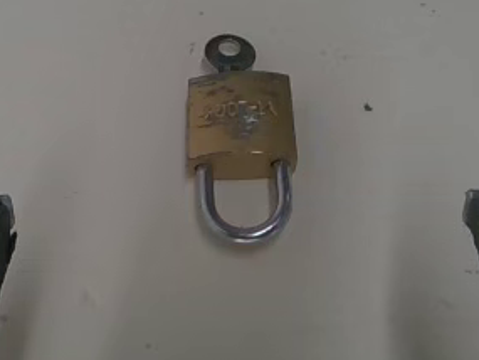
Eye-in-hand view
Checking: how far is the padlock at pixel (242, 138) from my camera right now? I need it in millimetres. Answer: Roughly 142 mm.
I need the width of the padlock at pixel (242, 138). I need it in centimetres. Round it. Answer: About 2 cm, judging by the image.
